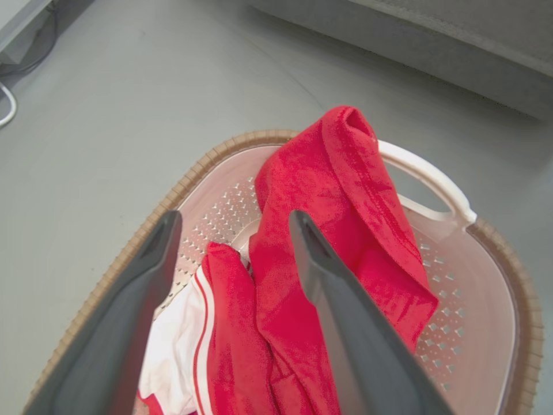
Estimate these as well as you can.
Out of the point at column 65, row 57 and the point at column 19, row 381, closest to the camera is the point at column 19, row 381.
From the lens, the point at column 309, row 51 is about 423 millimeters away.
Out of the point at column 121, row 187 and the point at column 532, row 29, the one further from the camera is the point at column 121, row 187.
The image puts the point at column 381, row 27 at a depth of 307 millimeters.
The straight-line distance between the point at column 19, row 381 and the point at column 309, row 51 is 579 millimeters.
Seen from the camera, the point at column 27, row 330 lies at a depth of 308 millimeters.
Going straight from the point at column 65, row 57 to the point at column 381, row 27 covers 487 millimeters.
